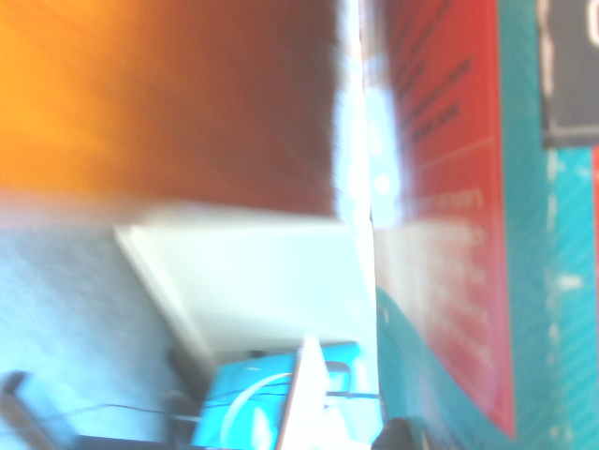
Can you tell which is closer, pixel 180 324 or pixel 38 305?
pixel 38 305

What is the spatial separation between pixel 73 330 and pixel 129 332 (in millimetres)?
283

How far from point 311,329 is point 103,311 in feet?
2.426

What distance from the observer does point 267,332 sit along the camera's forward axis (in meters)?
2.211

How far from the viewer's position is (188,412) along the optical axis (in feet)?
7.503

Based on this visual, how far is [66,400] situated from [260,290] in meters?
0.727

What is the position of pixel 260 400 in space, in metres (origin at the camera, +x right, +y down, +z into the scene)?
(-0.129, 0.581, 1.809)

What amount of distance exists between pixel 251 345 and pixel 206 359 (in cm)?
22.7

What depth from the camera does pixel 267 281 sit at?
204.3cm

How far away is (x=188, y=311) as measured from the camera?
7.372ft

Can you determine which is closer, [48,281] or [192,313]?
[48,281]

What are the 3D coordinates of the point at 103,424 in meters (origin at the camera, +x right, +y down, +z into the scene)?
(-0.618, 0.645, 1.791)

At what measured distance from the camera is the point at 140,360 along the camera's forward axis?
6.596 feet

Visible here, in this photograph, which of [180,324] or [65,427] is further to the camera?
[180,324]

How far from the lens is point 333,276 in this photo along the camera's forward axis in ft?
6.343

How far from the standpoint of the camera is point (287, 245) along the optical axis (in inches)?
75.19

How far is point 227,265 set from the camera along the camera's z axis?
6.720 ft

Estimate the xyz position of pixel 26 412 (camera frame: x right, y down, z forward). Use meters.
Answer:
(-0.715, 0.509, 1.494)

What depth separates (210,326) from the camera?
2.279m

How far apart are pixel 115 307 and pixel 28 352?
392mm

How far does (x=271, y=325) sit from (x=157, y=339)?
1.398 ft
